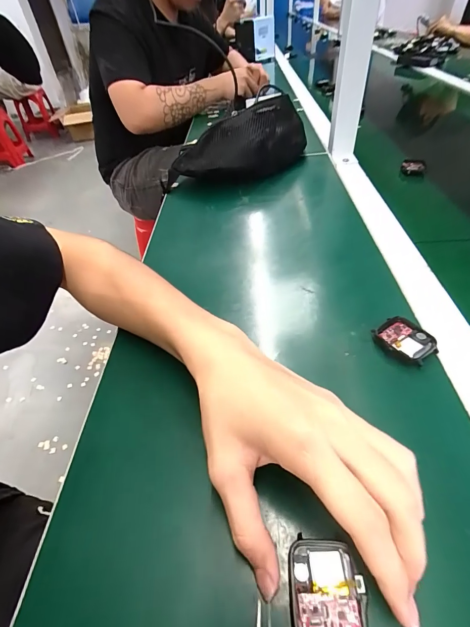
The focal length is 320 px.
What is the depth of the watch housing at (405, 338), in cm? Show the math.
Edges: (380, 325), (429, 356)
Real span ≈ 5.1 cm
Span in the image = √((429 - 380)² + (356 - 325)²) = 58 px
Distance = focal length · real span / span in the image = 320 · 5.1 / 58 = 28.1 cm
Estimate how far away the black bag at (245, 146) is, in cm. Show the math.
Edges: (167, 188), (295, 109)
Real span ≈ 25.8 cm
Span in the image = √((295 - 167)² + (188 - 109)²) = 150 px
Distance = focal length · real span / span in the image = 320 · 25.8 / 150 = 55.0 cm
